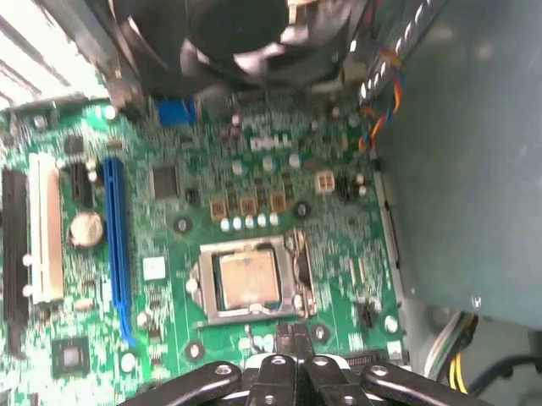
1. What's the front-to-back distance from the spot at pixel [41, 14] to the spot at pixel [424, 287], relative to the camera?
37 millimeters
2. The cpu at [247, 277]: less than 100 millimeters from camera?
nope
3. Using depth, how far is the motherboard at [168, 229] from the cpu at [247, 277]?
58 millimeters
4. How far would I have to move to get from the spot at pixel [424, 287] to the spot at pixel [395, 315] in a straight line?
30 millimeters
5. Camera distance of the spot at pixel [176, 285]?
203 millimeters
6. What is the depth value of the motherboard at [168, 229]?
208 millimeters
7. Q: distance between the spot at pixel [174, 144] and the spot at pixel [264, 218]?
77 millimeters
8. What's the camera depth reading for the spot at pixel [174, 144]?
216 millimeters
